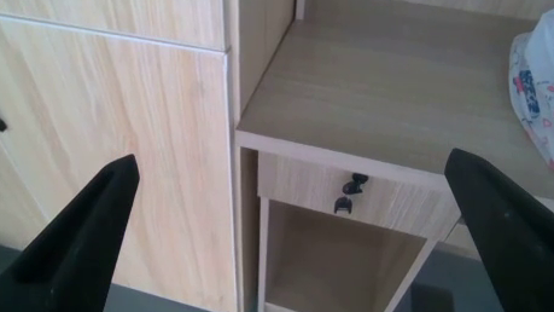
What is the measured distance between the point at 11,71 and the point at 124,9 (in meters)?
0.250

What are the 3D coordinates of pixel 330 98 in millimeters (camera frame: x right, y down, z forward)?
(76, -82, 592)

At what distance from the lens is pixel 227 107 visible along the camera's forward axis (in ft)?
1.670

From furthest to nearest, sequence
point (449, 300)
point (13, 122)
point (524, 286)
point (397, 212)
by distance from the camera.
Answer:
point (449, 300)
point (13, 122)
point (397, 212)
point (524, 286)

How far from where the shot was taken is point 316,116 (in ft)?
1.842

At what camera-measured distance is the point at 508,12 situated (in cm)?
78.7

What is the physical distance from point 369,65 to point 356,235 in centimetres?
57.4

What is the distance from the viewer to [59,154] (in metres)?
0.676

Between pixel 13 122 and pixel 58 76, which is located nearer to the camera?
pixel 58 76

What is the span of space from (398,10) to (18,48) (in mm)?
650

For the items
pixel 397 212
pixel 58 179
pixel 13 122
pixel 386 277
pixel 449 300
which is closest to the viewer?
pixel 397 212

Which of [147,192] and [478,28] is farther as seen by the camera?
[478,28]

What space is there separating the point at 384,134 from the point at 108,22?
0.373 meters

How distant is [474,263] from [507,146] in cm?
81.9

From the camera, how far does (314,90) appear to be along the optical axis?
60.4 cm

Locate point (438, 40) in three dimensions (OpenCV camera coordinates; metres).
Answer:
(0.279, -0.199, 0.724)

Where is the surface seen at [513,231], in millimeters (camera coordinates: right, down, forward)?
(56, 18, 98)

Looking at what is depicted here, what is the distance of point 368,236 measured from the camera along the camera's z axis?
1098mm

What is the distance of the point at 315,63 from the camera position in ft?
2.143

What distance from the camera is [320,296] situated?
38.54 inches

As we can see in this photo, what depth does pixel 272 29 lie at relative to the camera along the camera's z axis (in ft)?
2.018

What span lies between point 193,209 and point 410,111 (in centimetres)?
38.5

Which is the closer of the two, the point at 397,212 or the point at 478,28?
the point at 397,212
